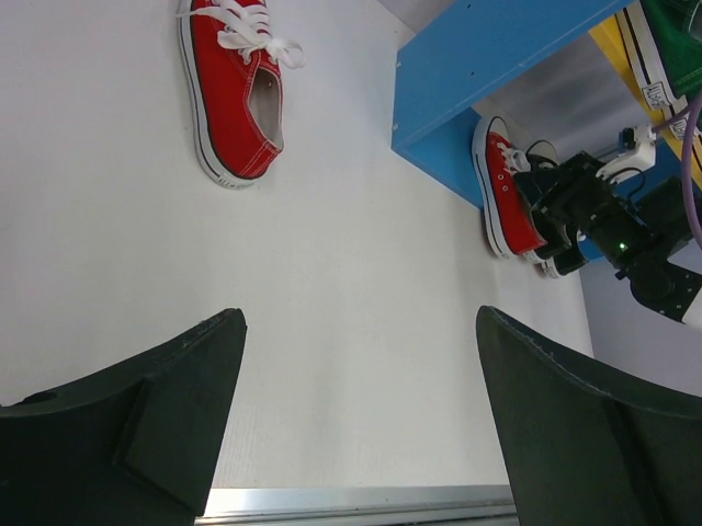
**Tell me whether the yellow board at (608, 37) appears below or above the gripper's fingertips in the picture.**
above

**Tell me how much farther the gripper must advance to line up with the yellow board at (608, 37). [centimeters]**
approx. 37.1 cm

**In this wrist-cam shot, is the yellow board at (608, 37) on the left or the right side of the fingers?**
right

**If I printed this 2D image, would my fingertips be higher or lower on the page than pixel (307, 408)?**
higher

